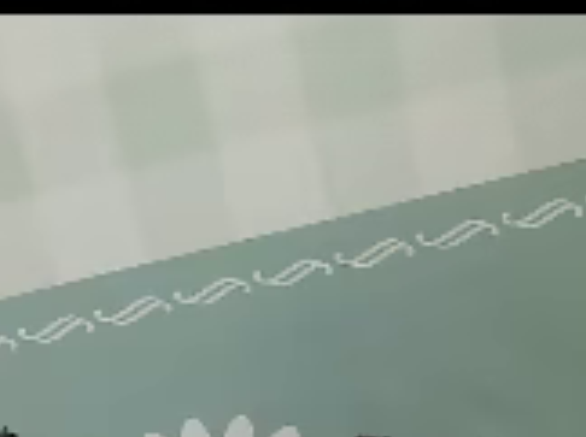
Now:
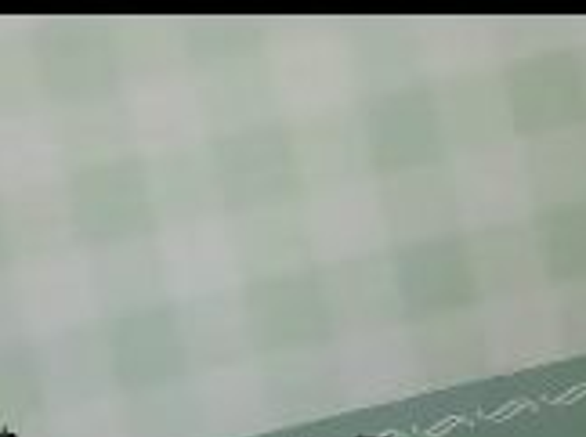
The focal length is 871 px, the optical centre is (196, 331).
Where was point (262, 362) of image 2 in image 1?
[303, 139]
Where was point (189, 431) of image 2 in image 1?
[211, 226]
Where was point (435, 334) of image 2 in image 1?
[528, 101]
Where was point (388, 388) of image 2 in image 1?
[462, 172]
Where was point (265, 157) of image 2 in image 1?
out of view
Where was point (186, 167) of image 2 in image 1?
out of view
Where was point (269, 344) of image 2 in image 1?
[312, 115]
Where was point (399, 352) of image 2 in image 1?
[479, 125]
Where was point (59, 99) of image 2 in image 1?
out of view
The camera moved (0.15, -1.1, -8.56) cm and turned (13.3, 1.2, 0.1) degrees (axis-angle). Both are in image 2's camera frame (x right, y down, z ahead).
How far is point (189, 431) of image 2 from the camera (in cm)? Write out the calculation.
Same point in image 1: (211, 226)
Lens distortion: small
Corrected for the turn = (211, 226) rotated by (-13.3, -1.2, -0.1) degrees = (193, 429)
Shift in x = 193 - 189 = 4 px, too small to triangulate
Depth ≈ 45.0 cm
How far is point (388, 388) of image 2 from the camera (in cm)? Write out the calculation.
Same point in image 1: (462, 172)
Lens distortion: small
Corrected for the turn = (462, 172) rotated by (-13.3, -1.2, -0.1) degrees = (438, 376)
Shift in x = 438 - 388 = 50 px
Pixels from centre = 438 - 196 = 242 px
Depth = (focal length · move right - pixels from centre · move ahead) / shift = (871 · 0.15 - 242 · (-8.56)) / 50 = (130.65 - (-2071.52)) / 50 = 2202.17 / 50 = 44.0 cm
